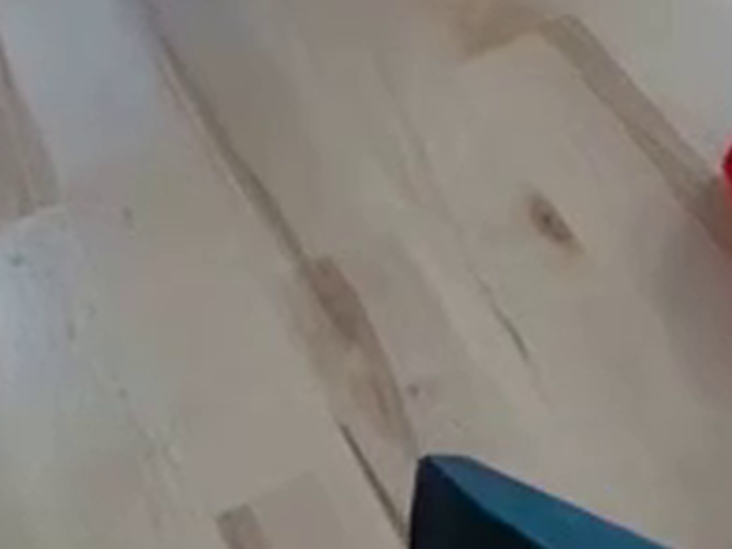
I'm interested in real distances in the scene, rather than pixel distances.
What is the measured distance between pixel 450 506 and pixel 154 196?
317mm

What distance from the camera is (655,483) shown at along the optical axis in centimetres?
34.6

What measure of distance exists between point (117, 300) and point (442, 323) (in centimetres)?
10.0

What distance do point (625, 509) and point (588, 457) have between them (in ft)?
0.06

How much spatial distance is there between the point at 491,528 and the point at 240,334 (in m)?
0.28

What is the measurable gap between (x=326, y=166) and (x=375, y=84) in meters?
0.04

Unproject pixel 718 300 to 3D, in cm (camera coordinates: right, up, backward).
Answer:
(9.4, -0.8, -37.4)

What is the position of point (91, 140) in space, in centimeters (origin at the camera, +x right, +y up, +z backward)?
(-9.6, 4.8, -42.2)

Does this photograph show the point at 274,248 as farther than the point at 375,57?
No

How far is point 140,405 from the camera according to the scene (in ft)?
1.20

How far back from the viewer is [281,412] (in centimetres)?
36.2

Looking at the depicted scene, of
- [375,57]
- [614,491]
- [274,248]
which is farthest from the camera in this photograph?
[375,57]

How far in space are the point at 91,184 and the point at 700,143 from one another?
189mm

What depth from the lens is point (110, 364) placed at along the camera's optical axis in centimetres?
37.3

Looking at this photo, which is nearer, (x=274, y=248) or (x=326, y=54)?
(x=274, y=248)

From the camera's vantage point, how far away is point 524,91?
41.8cm

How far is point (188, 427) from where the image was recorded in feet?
1.19

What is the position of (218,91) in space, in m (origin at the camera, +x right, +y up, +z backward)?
(-0.052, 0.064, -0.429)

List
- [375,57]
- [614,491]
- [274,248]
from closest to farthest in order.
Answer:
[614,491], [274,248], [375,57]

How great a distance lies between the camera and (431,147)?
1.343ft

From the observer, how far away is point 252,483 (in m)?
0.35

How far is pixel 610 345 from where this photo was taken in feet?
1.21

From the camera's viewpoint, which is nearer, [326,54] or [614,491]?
[614,491]
